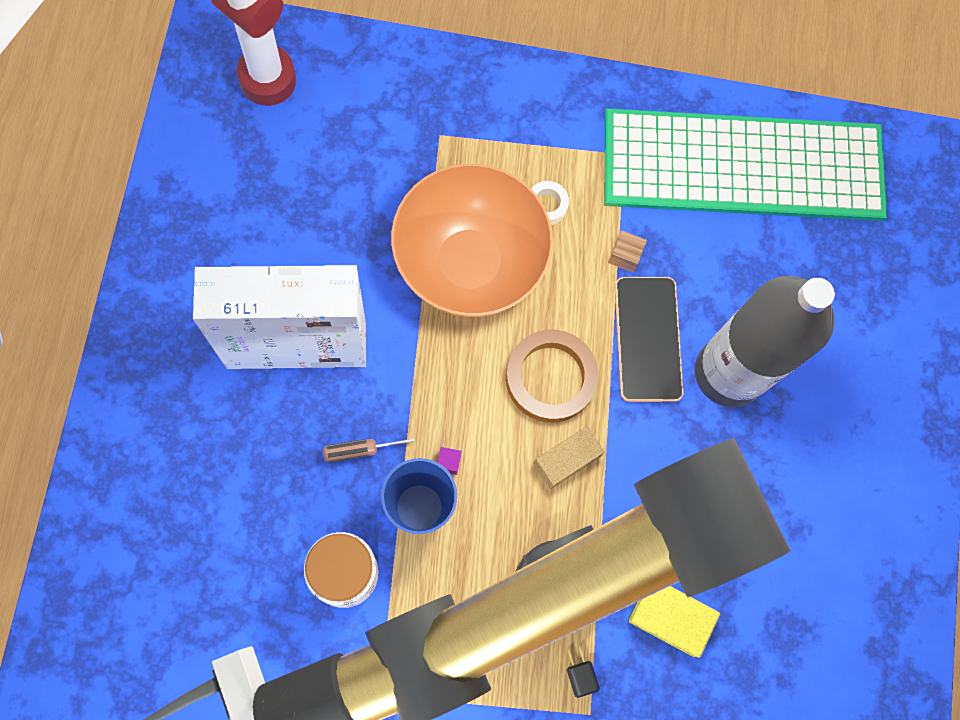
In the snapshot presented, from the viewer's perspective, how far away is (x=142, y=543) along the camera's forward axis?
4.156 feet

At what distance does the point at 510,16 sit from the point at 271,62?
1.122 m

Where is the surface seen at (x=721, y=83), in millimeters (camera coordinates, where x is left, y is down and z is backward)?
(-316, -362, -1454)

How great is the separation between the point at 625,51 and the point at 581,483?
1.323m

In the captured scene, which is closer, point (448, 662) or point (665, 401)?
point (448, 662)

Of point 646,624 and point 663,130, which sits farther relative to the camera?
point 663,130

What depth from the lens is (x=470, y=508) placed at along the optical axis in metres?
1.295

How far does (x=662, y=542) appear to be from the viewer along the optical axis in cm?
76.5

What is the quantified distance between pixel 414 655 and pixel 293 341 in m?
0.439

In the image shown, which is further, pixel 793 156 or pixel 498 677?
pixel 793 156

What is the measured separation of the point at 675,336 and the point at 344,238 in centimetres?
42.3

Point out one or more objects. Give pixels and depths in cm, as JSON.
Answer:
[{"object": "keyboard", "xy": [744, 165], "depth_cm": 140.5}, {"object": "screwdriver", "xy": [354, 449], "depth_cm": 128.5}]

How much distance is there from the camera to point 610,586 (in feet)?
2.603

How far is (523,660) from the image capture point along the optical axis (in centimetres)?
125.5

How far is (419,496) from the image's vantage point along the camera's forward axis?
1.291 meters

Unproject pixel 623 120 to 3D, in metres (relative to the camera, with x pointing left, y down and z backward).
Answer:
(-0.182, -0.304, -1.412)

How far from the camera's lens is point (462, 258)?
1.368m

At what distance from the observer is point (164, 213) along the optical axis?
1368 mm
